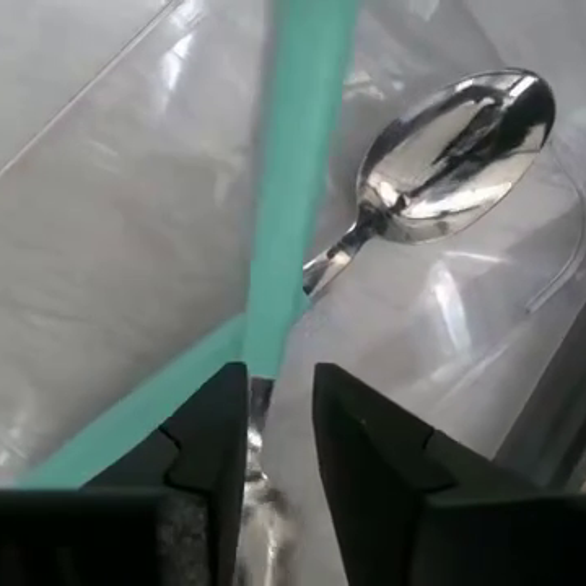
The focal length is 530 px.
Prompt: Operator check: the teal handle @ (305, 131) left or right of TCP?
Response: Right.

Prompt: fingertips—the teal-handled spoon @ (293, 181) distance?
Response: Approx. 6.8 centimetres.

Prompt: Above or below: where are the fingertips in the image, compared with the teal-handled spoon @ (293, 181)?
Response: Below.

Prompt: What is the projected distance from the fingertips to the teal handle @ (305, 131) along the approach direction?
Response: Approx. 6.2 centimetres.

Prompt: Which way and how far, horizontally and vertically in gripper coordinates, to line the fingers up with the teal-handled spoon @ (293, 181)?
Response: 0.8 centimetres to the right; 3.4 centimetres up.

